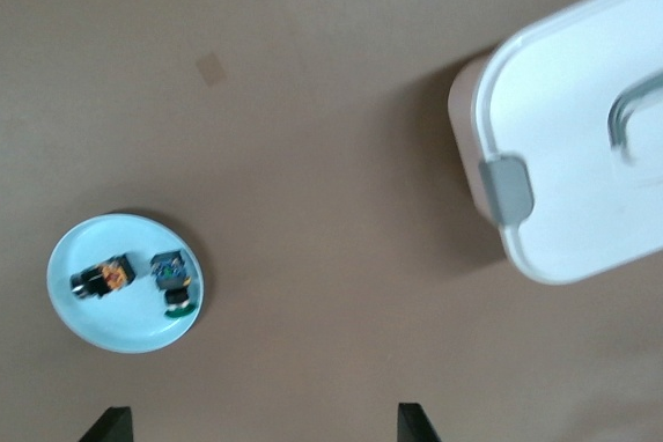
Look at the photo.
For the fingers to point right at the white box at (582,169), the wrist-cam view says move up.
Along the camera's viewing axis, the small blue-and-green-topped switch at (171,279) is 53.1 cm out.
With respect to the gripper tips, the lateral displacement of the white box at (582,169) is 25.6 cm right.
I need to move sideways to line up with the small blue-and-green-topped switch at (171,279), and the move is 13.8 cm left.
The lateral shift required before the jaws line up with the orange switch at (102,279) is 22.0 cm left.
